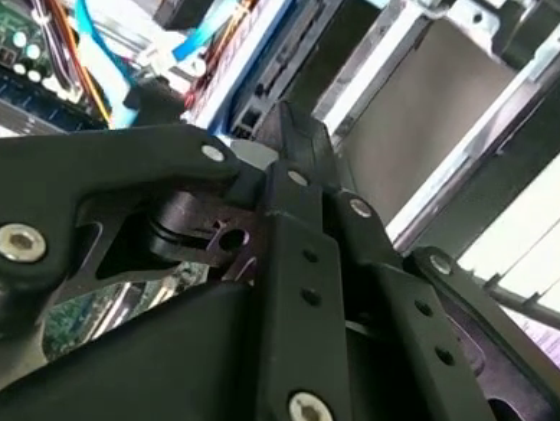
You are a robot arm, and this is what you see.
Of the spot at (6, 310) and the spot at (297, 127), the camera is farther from the spot at (297, 127).
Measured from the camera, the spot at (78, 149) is 3.7 inches away.
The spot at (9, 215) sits 2.9 inches from the camera.
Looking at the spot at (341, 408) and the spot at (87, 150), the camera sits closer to the spot at (341, 408).
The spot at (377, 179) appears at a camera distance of 11.7 inches.
